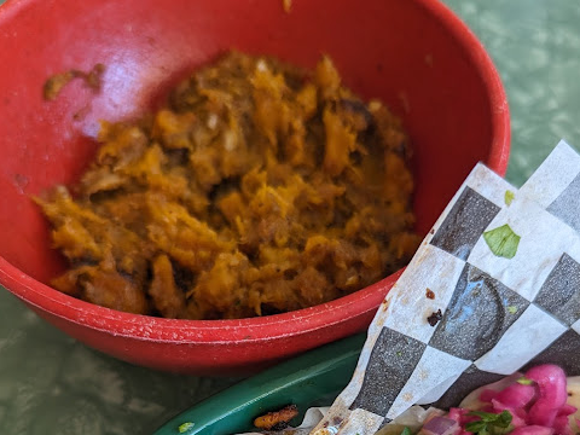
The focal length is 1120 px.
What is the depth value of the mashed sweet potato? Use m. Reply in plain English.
The mashed sweet potato sits about 0.280 m away.

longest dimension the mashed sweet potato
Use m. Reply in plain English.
About 0.092 m.

